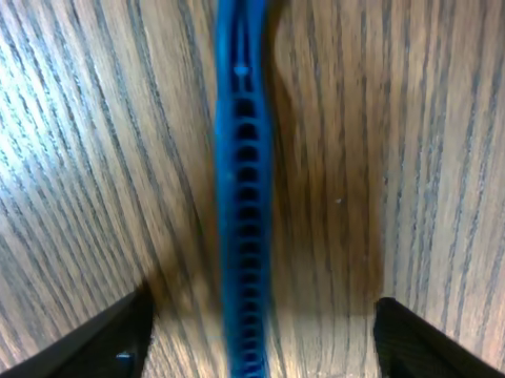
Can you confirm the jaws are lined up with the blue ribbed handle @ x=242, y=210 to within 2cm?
No
